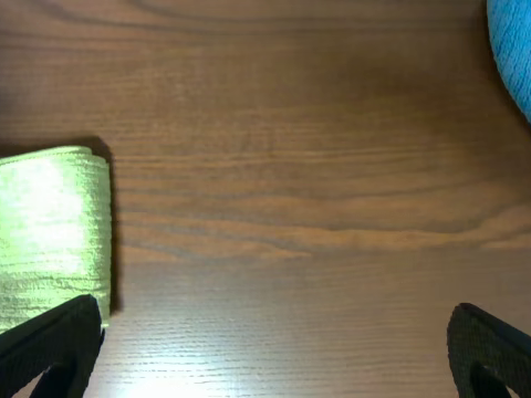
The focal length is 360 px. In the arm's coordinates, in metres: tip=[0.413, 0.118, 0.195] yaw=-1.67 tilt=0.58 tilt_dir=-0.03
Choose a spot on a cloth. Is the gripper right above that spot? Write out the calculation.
Cloth: pixel (16, 210)
Where the gripper would land: (284, 276)
Gap right in the image ≈ -0.213 m
Gap up in the image ≈ 0.050 m
Image right, in the arm's axes = (cos(yaw), sin(yaw)) = (cos(-1.67), sin(-1.67)) = (-0.099, -0.995)
Image up, in the arm's axes = (-sin(yaw), cos(yaw)) = (0.995, -0.099)
Move = gap right × image right + gap up × image up = -0.213 × (-0.099, -0.995) + 0.050 × (0.995, -0.099) = (0.071, 0.207) m
New position = tip + move = (0.413, 0.118) + (0.071, 0.207) = (0.484, 0.325) m
Distance to move = √(0.071² + 0.207²) = 0.219 m
Lined up (within 0.02 m)? 0.219 ≥ 0.02, so no
